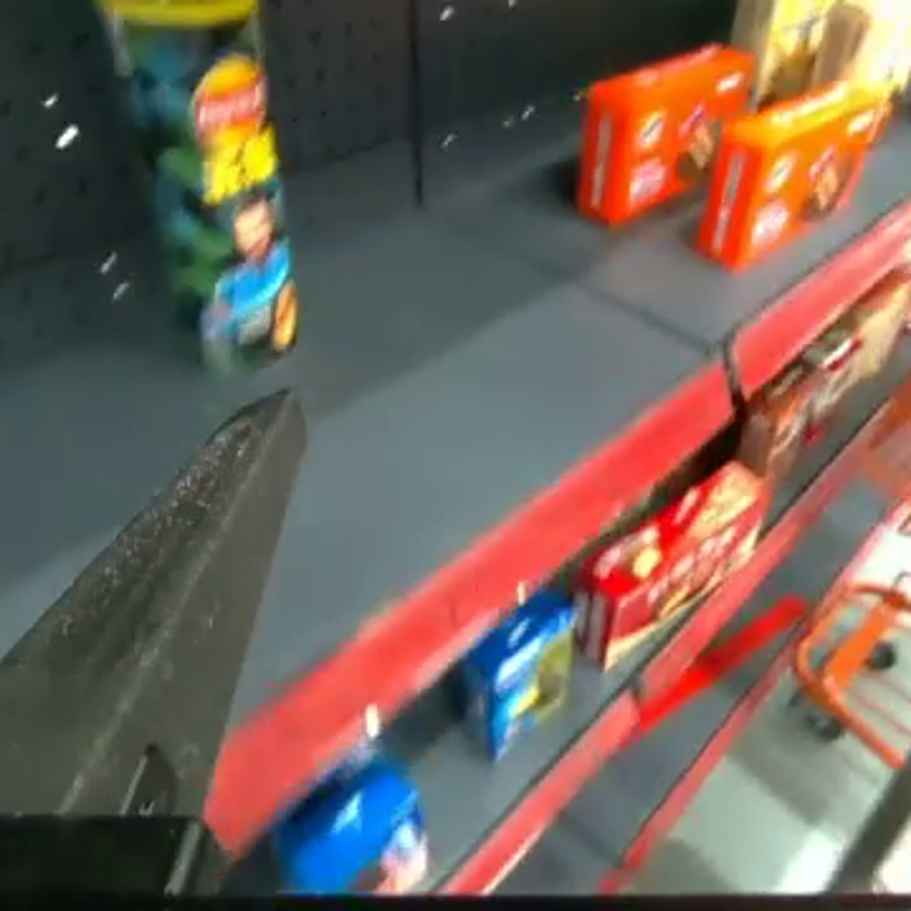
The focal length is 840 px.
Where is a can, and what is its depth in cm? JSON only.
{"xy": [185, 41], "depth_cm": 31.7}
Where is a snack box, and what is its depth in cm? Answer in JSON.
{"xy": [656, 110], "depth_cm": 57.6}
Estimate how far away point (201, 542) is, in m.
0.091
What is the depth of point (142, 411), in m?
0.418
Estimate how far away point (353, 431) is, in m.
0.426
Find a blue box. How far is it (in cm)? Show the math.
Pixel: (517, 666)
Edges: (469, 718), (573, 626)
Size in the image = √((573 - 469)² + (718 - 626)²) = 139 px
Actual size ≈ 11.4 cm
Distance = focal length × actual size / size in the image = 840 × 11.4 / 139 = 68.9 cm
